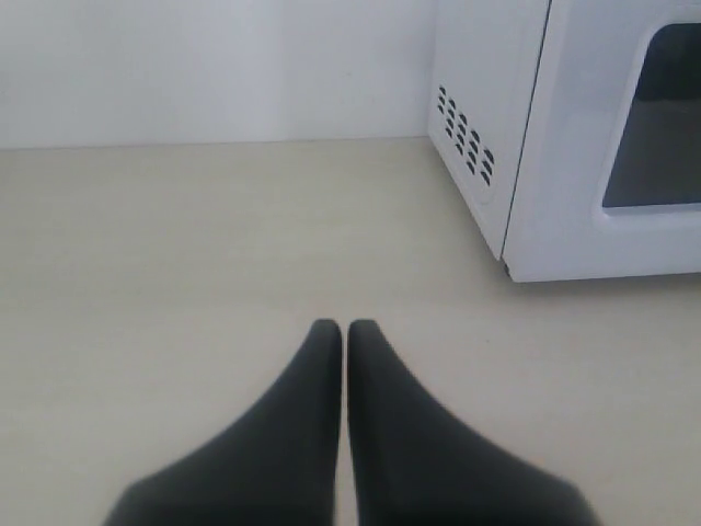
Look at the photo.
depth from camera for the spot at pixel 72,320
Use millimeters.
I'd estimate 403 mm.
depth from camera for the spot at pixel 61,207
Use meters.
Roughly 0.544 m.
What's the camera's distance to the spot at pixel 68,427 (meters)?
It's about 0.324 m away.
